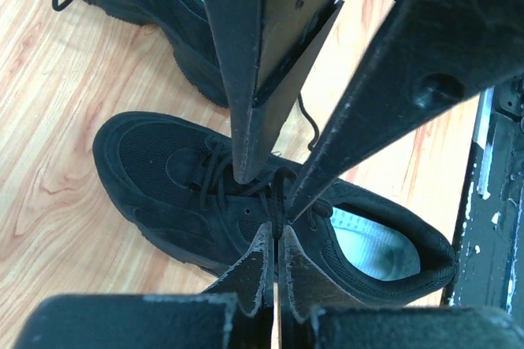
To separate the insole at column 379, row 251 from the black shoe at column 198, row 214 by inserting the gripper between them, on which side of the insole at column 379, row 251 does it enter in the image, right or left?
Left.
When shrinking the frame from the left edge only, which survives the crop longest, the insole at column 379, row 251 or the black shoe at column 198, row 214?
The insole.
